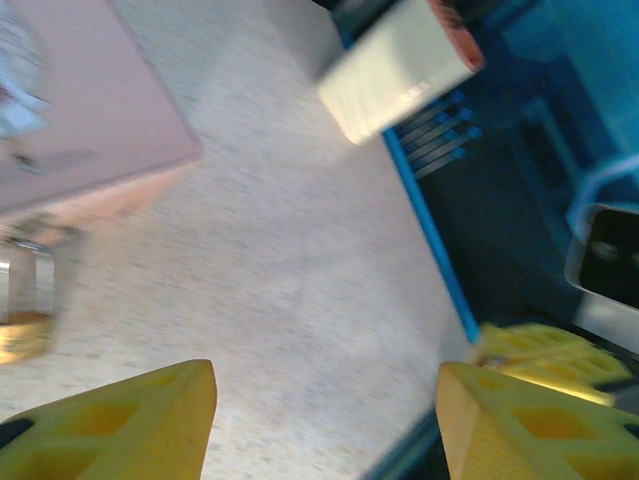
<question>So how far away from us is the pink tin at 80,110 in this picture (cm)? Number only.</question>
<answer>22.4</answer>
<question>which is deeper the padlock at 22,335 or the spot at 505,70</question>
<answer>spot at 505,70</answer>
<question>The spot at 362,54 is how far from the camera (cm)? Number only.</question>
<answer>54.2</answer>
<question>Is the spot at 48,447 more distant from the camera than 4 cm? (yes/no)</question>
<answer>yes</answer>
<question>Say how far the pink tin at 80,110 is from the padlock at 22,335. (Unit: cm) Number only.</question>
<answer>13.7</answer>
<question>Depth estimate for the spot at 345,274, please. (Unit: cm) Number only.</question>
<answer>48.0</answer>
